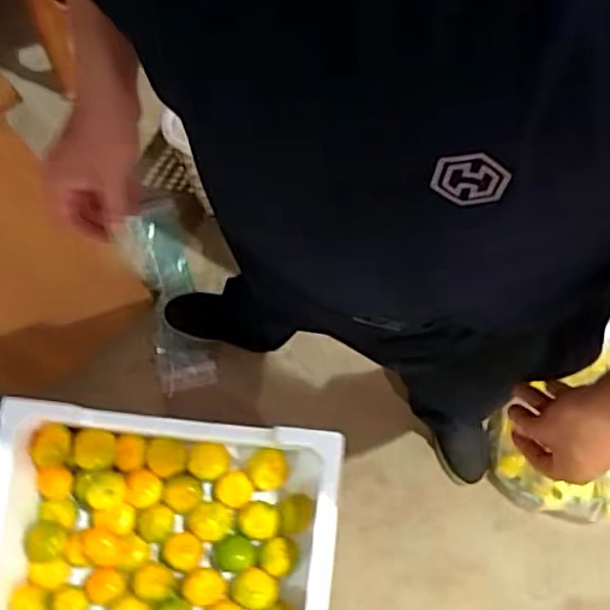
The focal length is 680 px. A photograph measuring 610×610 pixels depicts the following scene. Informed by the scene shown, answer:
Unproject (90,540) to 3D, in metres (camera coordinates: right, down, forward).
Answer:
(-0.318, 0.353, 0.980)

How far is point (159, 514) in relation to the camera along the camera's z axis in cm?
101.1

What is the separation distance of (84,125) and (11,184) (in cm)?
35.7

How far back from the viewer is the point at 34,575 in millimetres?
987

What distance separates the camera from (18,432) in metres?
0.976

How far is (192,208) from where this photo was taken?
150.1cm

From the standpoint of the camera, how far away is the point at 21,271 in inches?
39.91

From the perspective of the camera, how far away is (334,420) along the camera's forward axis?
4.473ft

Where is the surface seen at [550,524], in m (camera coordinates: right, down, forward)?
(0.504, 0.450, 1.303)

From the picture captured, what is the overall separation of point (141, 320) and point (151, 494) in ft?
1.533

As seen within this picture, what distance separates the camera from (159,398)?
4.489 feet

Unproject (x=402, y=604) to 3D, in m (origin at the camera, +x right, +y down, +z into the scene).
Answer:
(0.189, 0.583, 1.227)

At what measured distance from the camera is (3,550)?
93.6 cm

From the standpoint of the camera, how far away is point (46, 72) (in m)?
1.563

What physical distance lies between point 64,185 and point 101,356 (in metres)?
0.773

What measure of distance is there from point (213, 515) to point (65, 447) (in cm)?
24.7

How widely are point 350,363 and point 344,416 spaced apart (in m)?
0.112
